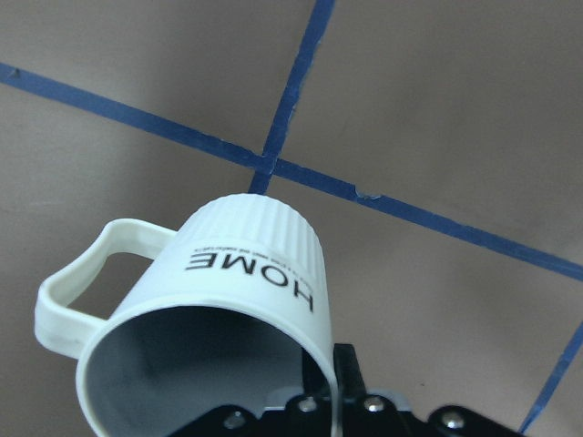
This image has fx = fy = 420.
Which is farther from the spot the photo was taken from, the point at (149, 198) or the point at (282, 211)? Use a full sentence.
Comparing how far the point at (149, 198) and the point at (282, 211) are from the camera, the farther is the point at (149, 198).

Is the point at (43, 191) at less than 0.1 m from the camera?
no

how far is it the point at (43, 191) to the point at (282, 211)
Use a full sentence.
Between the point at (43, 191) and the point at (282, 211), the distance is 0.142 m.

